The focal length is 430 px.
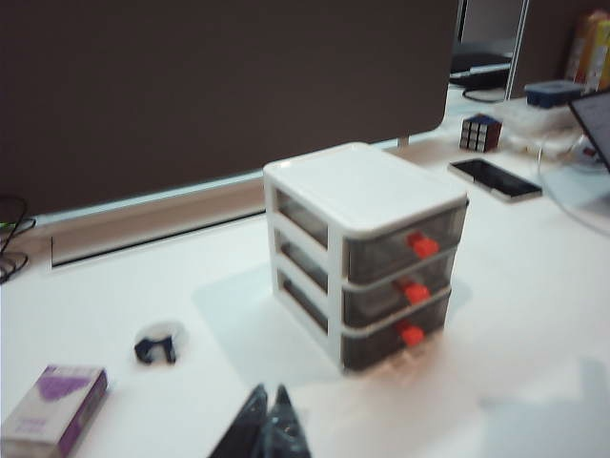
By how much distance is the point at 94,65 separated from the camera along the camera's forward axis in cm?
59.2

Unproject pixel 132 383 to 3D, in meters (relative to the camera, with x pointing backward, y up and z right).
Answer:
(-0.408, -0.143, -0.170)

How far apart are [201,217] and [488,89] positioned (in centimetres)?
111.3

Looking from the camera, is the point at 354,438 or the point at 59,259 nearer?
the point at 354,438

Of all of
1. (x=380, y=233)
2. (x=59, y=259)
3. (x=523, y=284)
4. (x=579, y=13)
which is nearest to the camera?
(x=380, y=233)

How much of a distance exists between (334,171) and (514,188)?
0.43 metres

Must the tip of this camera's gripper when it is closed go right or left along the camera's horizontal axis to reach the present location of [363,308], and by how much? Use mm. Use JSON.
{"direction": "right", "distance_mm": 53}

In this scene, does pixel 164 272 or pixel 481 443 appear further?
pixel 164 272

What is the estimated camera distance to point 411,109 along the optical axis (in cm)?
89.1

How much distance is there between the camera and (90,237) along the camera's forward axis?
25.38 inches

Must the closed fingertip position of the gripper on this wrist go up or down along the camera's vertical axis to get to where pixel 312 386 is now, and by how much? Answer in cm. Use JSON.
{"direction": "down", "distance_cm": 10.6}

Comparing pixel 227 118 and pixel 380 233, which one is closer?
pixel 380 233

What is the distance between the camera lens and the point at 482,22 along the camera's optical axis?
119.9 centimetres

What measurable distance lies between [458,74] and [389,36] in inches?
29.47

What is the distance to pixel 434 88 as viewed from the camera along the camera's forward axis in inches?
35.27

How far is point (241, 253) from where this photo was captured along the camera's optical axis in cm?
59.8

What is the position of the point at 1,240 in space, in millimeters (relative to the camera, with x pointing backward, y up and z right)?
(-624, -15, -448)

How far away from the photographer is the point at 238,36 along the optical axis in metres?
0.67

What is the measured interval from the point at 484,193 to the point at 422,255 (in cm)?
42.6

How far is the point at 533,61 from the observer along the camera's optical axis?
101.0 centimetres

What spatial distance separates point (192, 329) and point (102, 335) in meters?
0.10

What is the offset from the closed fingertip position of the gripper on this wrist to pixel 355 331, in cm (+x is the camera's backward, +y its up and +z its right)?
(-28.7, -5.1, 4.6)

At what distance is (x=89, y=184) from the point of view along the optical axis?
66.2 cm

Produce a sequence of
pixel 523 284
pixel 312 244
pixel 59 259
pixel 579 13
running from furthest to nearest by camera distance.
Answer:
1. pixel 579 13
2. pixel 59 259
3. pixel 523 284
4. pixel 312 244

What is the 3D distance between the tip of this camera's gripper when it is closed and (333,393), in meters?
0.32

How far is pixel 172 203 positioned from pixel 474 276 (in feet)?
1.61

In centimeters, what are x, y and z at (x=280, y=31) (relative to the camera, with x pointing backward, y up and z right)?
(-69.1, 31.7, -5.1)
